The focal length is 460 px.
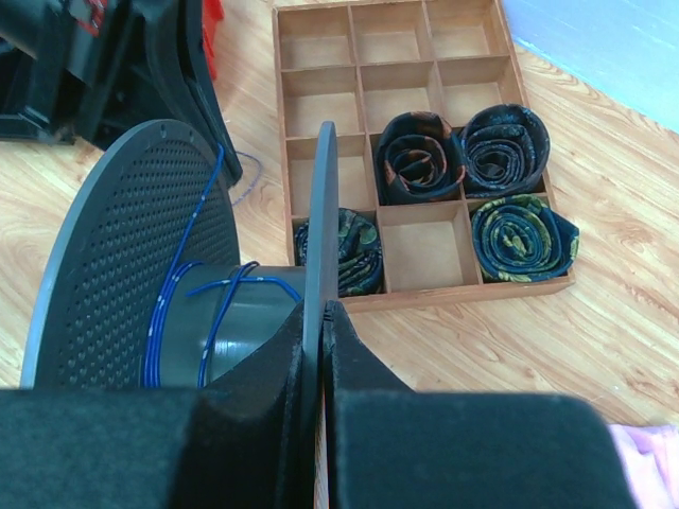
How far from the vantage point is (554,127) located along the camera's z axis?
0.518 metres

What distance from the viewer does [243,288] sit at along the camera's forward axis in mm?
171

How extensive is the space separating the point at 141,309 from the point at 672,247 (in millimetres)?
527

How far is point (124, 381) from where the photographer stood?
0.140 m

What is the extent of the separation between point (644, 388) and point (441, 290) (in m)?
0.222

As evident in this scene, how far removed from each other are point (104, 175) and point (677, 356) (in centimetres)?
51.8

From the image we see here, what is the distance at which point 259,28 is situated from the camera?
0.562 m

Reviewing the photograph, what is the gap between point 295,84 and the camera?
50.6 centimetres

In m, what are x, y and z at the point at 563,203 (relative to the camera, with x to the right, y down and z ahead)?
(0.242, -0.056, 0.489)

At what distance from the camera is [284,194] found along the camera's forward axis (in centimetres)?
44.0

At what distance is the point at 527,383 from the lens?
1.422ft

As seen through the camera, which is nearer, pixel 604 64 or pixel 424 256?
pixel 424 256

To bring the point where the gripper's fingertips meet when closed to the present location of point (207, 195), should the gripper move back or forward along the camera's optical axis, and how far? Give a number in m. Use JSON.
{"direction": "forward", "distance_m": 0.049}

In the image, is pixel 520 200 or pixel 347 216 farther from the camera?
pixel 520 200

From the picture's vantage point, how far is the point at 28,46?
0.639 ft

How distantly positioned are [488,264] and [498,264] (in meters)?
0.017

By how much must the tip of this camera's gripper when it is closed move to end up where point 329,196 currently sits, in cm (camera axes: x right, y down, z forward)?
(0.3, -3.6, -1.2)

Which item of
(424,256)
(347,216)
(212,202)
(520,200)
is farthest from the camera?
(424,256)

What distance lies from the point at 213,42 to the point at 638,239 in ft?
1.755

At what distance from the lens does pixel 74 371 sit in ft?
0.380

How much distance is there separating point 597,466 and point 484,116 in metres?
0.461

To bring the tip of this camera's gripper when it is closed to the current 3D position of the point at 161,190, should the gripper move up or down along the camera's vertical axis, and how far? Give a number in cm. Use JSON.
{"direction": "up", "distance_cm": 4.2}

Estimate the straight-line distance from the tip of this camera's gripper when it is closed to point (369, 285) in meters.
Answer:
0.269

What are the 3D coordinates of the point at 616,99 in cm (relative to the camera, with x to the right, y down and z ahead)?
(32.6, -18.3, 53.0)

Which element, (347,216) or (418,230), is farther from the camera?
(418,230)

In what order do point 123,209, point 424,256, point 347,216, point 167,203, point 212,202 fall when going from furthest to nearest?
point 424,256, point 347,216, point 212,202, point 167,203, point 123,209

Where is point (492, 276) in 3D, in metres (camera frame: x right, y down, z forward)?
(0.138, 0.020, 0.412)
